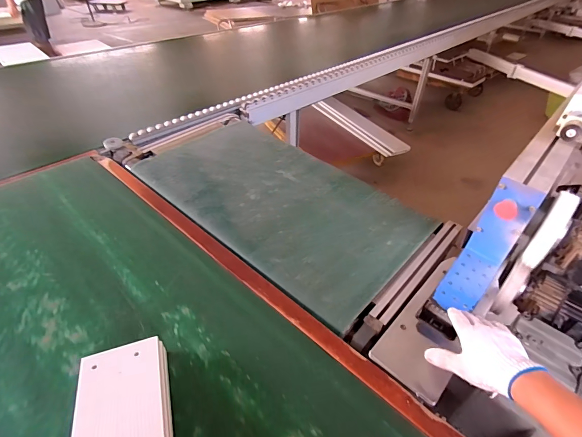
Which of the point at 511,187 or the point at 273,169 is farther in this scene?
the point at 273,169

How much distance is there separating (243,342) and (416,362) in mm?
335

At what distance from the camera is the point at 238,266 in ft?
2.598

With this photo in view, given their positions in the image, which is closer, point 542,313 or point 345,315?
point 345,315

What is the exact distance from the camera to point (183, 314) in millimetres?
696

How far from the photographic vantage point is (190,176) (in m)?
1.062

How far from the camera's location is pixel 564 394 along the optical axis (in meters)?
0.403

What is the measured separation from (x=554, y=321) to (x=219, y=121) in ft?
4.097

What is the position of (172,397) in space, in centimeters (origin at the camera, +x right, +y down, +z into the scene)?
(-20.1, 30.5, 57.0)

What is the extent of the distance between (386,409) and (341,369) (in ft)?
0.313

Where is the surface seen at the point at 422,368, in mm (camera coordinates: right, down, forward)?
(252, 286, 632)

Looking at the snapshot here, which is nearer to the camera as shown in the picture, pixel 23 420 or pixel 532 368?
pixel 532 368

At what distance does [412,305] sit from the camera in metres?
0.726

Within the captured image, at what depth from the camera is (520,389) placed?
44.0 cm

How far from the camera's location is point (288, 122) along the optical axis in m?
1.854

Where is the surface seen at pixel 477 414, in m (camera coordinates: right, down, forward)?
(0.377, 0.396, 0.667)

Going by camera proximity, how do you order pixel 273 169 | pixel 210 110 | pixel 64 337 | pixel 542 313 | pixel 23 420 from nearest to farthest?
pixel 23 420, pixel 64 337, pixel 542 313, pixel 273 169, pixel 210 110

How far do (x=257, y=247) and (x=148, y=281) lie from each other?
260 millimetres

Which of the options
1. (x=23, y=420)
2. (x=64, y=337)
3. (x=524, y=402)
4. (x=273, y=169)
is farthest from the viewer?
(x=273, y=169)

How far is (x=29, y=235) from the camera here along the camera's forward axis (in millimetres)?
841

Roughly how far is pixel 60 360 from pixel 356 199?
0.783m

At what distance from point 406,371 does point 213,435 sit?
0.356 meters

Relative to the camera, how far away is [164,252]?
2.714 feet
